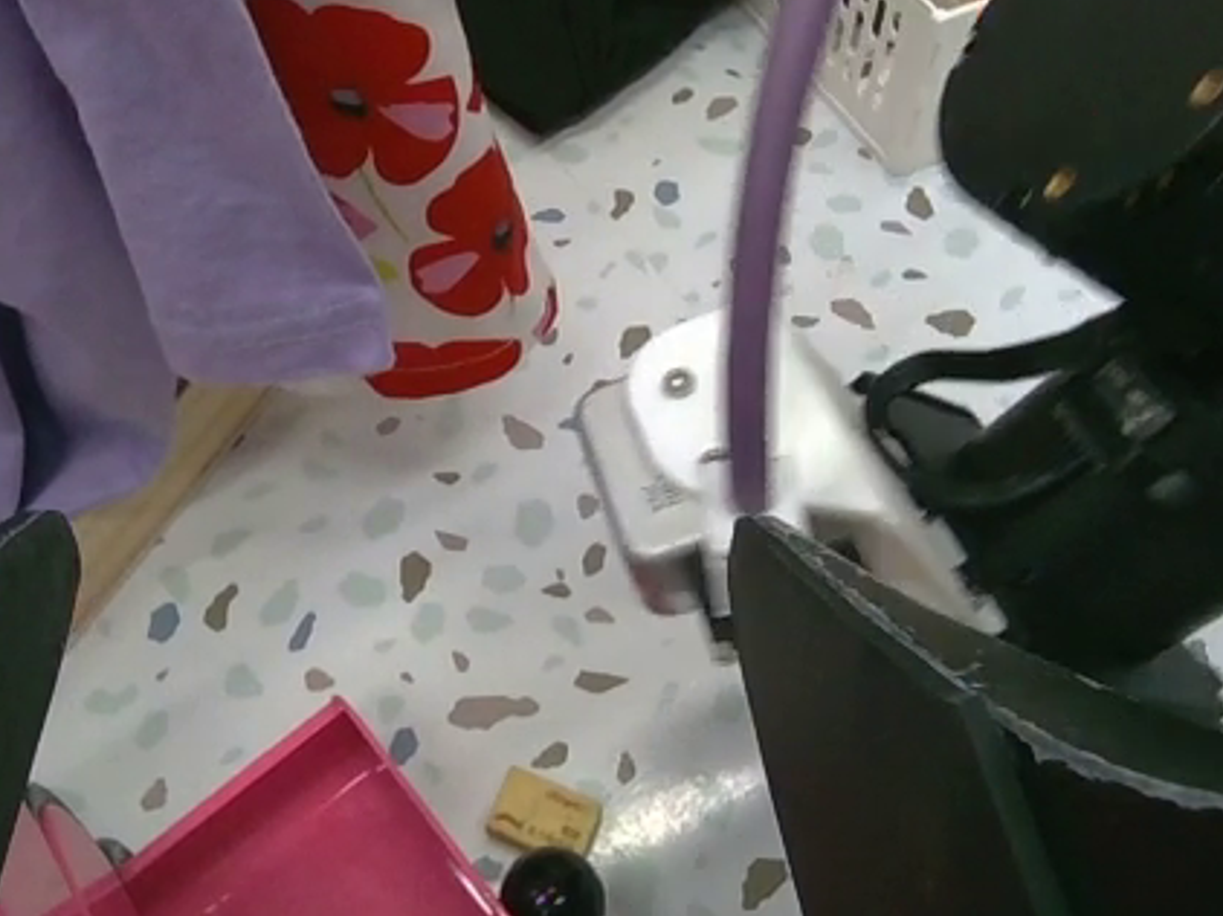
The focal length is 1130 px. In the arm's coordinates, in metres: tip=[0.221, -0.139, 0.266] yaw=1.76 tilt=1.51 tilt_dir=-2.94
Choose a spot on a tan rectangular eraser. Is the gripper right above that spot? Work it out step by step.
Tan rectangular eraser: at (537, 813)
Where the gripper would land: (506, 906)
Error right in the image ≈ 0.009 m
Error up in the image ≈ 0.035 m
Image right, in the arm's axes = (cos(yaw), sin(yaw)) = (cos(1.76), sin(1.76)) = (-0.188, 0.982)
Image up, in the arm's axes = (-sin(yaw), cos(yaw)) = (-0.982, -0.188)
Move = error right × image right + error up × image up = 0.009 × (-0.188, 0.982) + 0.035 × (-0.982, -0.188) = (-0.036, 0.002) m
New position = tip + move = (0.221, -0.139) + (-0.036, 0.002) = (0.185, -0.137) m
Distance to move = √((-0.036)² + 0.002²) = 0.036 m
Lined up (within 0.02 m)? 0.036 ≥ 0.02, so no
